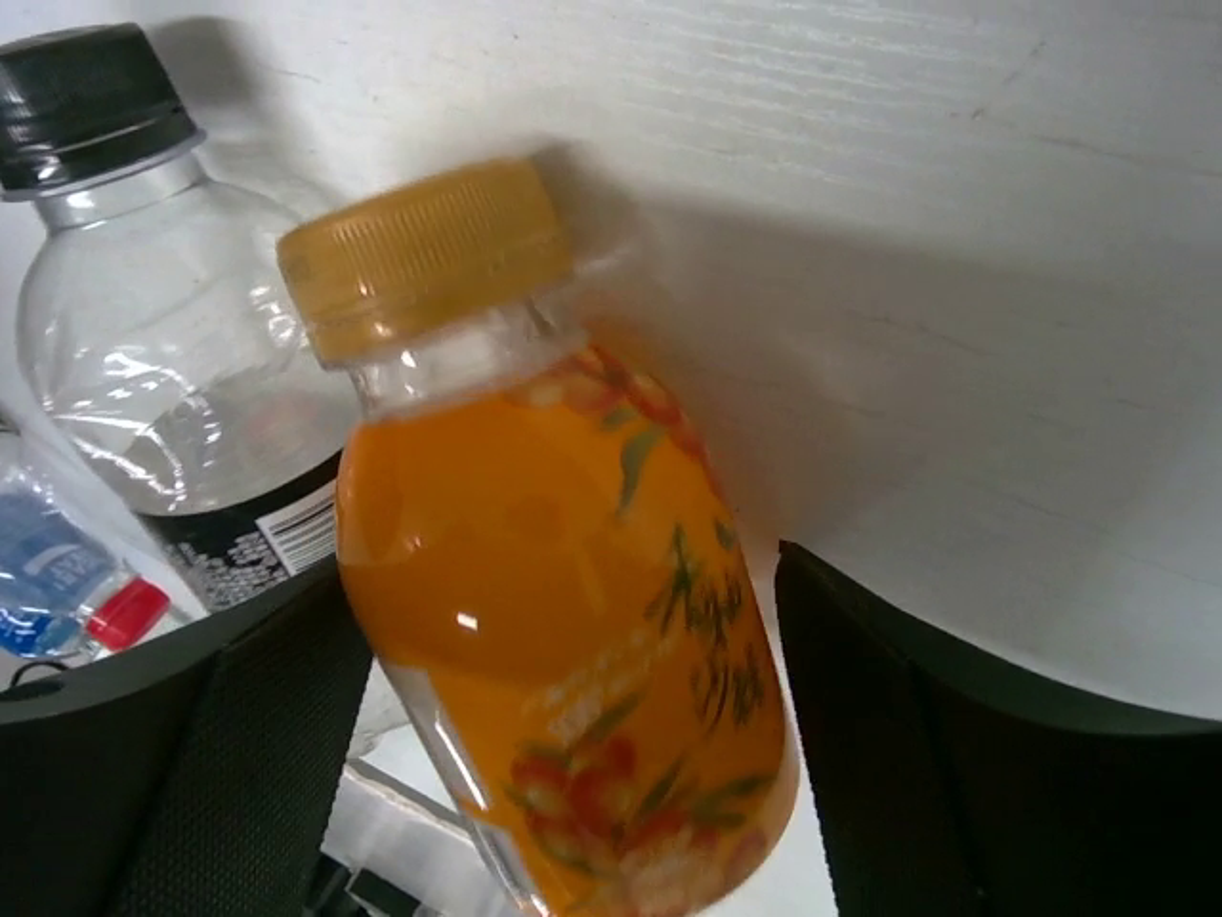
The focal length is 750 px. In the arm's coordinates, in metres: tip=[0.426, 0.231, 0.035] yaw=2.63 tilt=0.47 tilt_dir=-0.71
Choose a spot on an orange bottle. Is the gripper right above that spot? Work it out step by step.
Orange bottle: pixel (548, 587)
Going straight down, the gripper lands at: (579, 553)
Offset right in the image: about 0.013 m (measured parallel to the ground, though from here the point appears left of the landing spot)
Offset up in the image: about 0.037 m (measured parallel to the ground, though from here the point appears below the landing spot)
Image right, in the arm's axes = (cos(yaw), sin(yaw)) = (cos(2.63), sin(2.63)) = (-0.872, 0.490)
Image up, in the arm's axes = (-sin(yaw), cos(yaw)) = (-0.490, -0.872)
Move = offset right * image right + offset up * image up = 0.013 * (-0.872, 0.490) + 0.037 * (-0.490, -0.872) = (-0.029, -0.026) m
Goal = tip + move = (0.426, 0.231) + (-0.029, -0.026) = (0.397, 0.205) m
Distance to move = sqrt((-0.029)^2 + (-0.026)^2) = 0.039 m
Lined up (within 0.02 m)? 0.039 >= 0.02, so no
